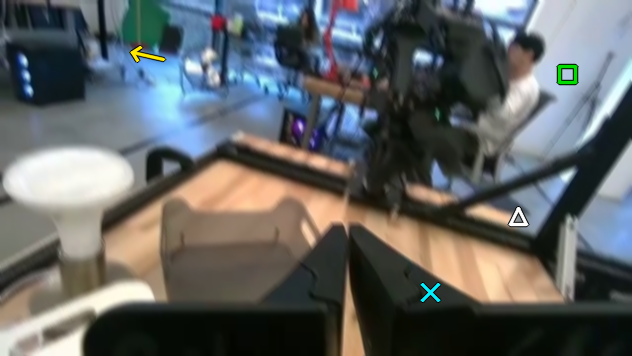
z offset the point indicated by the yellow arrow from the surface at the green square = 0.86 m
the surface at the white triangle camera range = 2.88 m
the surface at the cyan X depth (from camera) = 0.06 m
